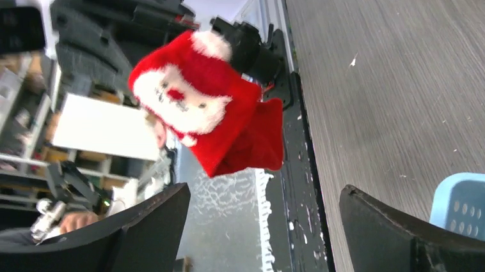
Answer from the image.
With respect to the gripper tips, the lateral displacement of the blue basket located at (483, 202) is 7.2 inches to the right.
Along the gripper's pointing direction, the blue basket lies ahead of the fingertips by 1.3 inches.
